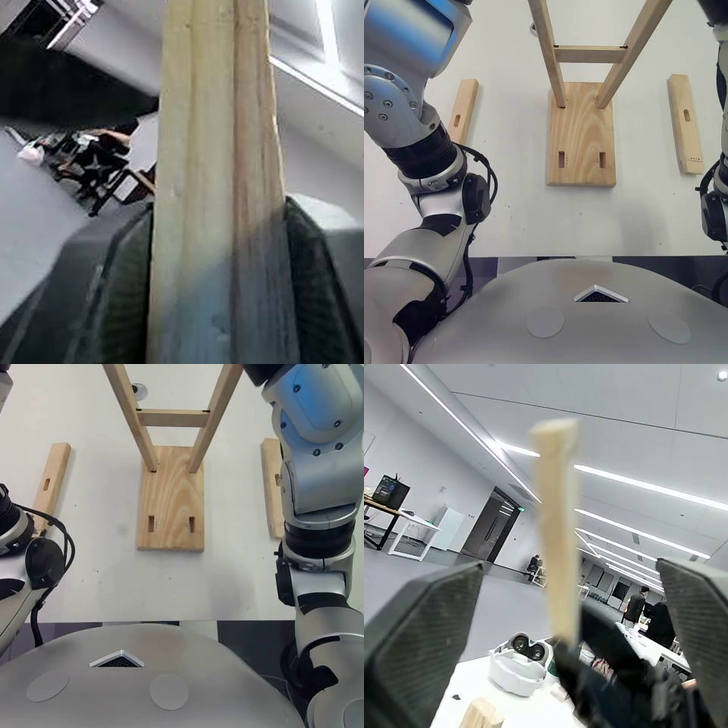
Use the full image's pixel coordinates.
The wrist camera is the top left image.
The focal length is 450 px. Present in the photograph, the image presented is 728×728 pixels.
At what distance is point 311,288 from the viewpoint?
7.4 cm

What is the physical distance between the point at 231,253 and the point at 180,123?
3.4 centimetres

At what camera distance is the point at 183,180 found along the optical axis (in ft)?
0.321

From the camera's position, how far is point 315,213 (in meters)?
0.082

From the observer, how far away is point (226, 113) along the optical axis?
0.106m

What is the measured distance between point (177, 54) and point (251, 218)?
0.049 meters

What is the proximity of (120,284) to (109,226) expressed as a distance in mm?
14

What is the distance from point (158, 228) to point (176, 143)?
0.021m

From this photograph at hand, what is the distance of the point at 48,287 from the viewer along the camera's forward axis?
0.071 meters

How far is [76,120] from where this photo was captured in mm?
158

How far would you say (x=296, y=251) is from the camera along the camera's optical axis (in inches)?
3.32

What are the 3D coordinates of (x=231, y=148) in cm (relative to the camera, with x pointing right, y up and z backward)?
(1.1, 0.8, -10.1)

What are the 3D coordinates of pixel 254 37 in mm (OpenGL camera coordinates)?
(19, 38, -116)

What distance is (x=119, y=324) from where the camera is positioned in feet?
0.238
